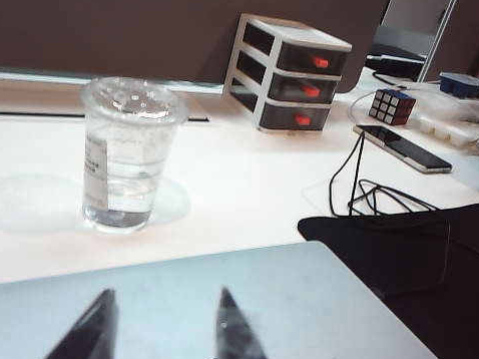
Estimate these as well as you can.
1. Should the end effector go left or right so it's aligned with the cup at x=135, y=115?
Left.
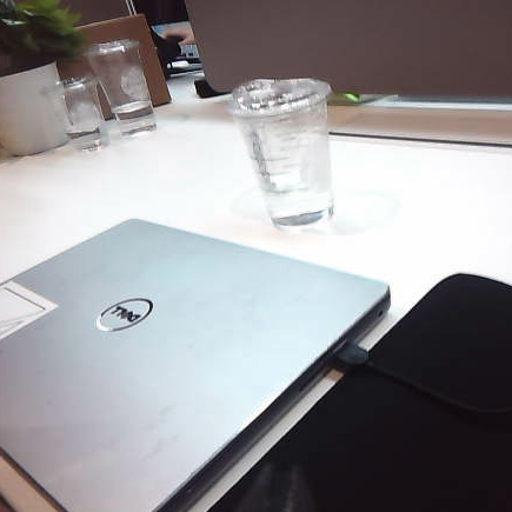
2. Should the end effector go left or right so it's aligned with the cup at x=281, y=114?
Left.
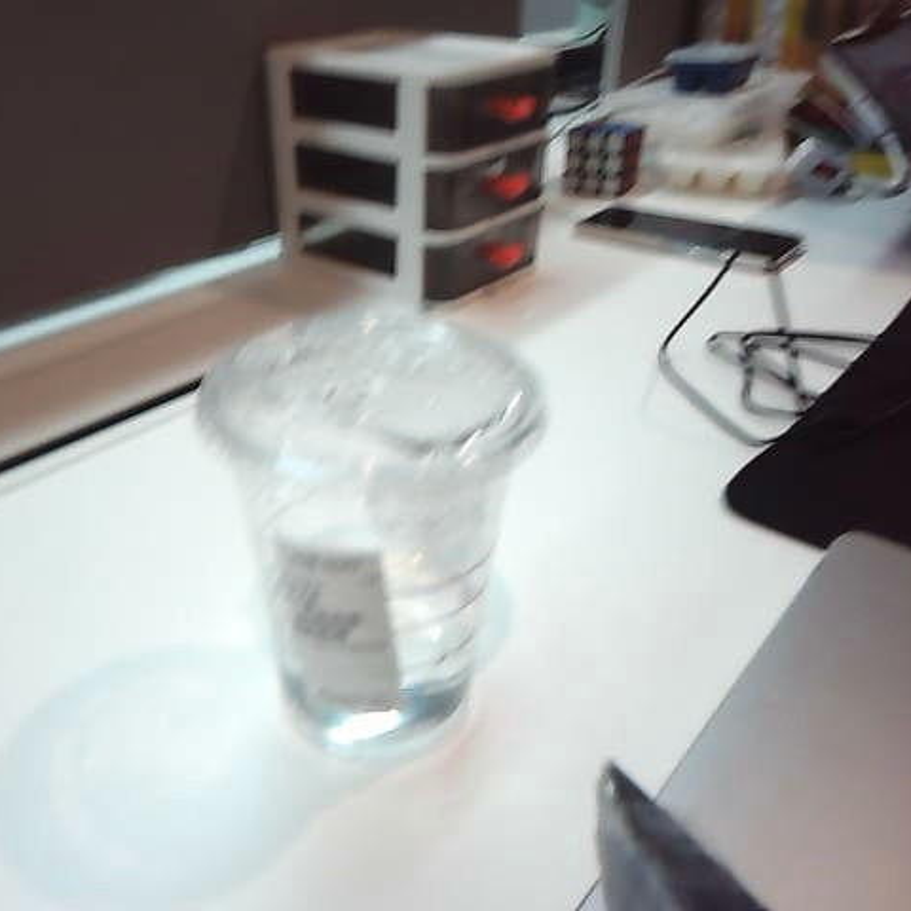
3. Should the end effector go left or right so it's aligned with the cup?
Right.
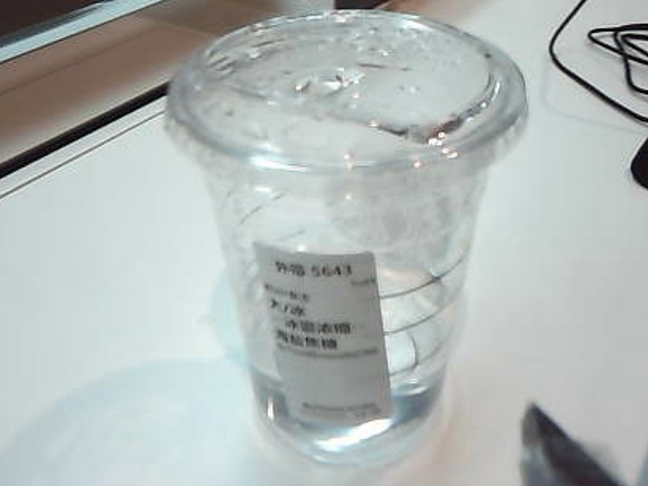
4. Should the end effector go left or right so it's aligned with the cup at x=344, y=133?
Right.
